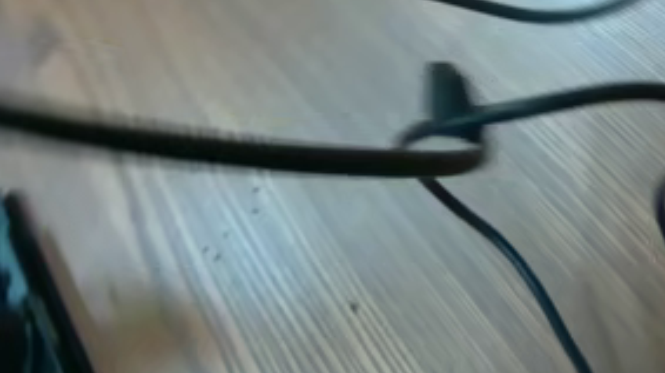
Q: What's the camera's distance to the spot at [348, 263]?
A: About 43.8 cm.
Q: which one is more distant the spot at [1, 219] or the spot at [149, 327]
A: The spot at [1, 219].
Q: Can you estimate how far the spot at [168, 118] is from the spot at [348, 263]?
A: About 20.0 cm.
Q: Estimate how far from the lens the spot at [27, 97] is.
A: About 69.7 cm.
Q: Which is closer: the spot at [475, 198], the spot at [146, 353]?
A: The spot at [475, 198].
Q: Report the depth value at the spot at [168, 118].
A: About 56.2 cm.
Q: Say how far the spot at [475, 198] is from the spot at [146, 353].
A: About 27.6 cm.
